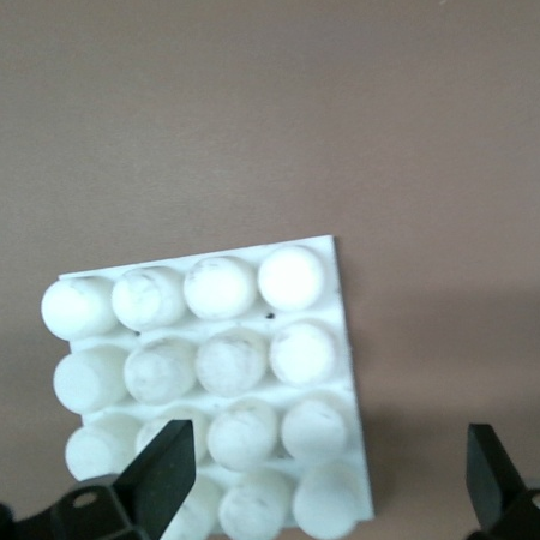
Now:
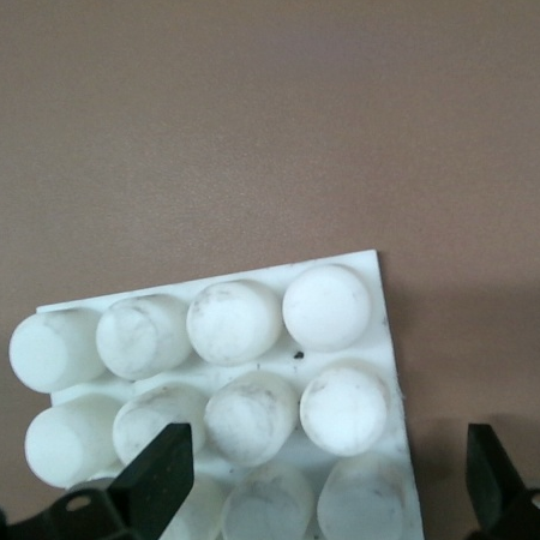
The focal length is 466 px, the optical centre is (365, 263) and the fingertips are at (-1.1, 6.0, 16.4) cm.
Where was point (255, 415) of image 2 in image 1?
[235, 358]
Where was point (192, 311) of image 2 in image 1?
[188, 279]
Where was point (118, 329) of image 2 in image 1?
[130, 291]
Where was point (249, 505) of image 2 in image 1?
[229, 426]
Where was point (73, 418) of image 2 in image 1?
[92, 360]
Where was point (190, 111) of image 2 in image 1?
[186, 120]
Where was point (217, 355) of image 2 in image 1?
[207, 313]
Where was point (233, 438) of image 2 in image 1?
[218, 375]
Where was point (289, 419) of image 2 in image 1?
[262, 362]
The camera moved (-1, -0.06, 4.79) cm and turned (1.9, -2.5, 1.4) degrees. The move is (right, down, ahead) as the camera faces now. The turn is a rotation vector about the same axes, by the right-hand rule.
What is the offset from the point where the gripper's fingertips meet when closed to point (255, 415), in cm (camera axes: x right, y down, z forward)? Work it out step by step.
In image 1: (235, 358)
Lens distortion: small
Without the rotation = (235, 358) rotated by (-1.9, 2.5, -1.4) degrees = (258, 376)
Disparity in y = 376 - 415 = -39 px
Pixels from centre = 376 - 263 = 113 px
Depth = (focal length * move down - pixels from centre * move ahead) / disparity = (466 * (-0.06) - 113 * 4.79) / (-39) = (-27.96 - 541.27) / (-39) = -569.23 / (-39) = 14.6 cm
Right of the camera = (x - centre x) * depth / focal length = (255 - 365) * 14.6 / 466 = -3.4 cm
Down from the camera = (y - centre y) * depth / focal length = (415 - 263) * 14.6 / 466 = 4.8 cm
Offset = (right, down, depth) - fingertips = (-3.4, 4.8, 14.6) - (-1.1, 6.0, 16.4) = (-2.3, -1.2, -1.8) cm
If I closed now, would that point be between the fingertips? maybe
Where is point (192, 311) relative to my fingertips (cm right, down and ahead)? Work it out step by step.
In image 1: (188, 279)
Lens distortion: small
Without the rotation = (188, 279) rotated by (-1.9, 2.5, -1.4) degrees = (211, 298)
Disparity in x = 211 - 192 = 19 px
Pixels from centre = 211 - 365 = -154 px
Depth = (focal length * move right - pixels from centre * move ahead) / disparity = (466 * (-1) - (-154) * 4.79) / 19 = (-466 - (-737.66)) / 19 = 271.66 / 19 = 14.3 cm
Right of the camera = (x - centre x) * depth / focal length = (192 - 365) * 14.3 / 466 = -5.3 cm
Down from the camera = (y - centre y) * depth / focal length = (311 - 263) * 14.3 / 466 = 1.5 cm
Offset = (right, down, depth) - fingertips = (-5.3, 1.5, 14.3) - (-1.1, 6.0, 16.4) = (-4.2, -4.5, -2.1) cm
If I closed now, would that point be between the fingertips? no
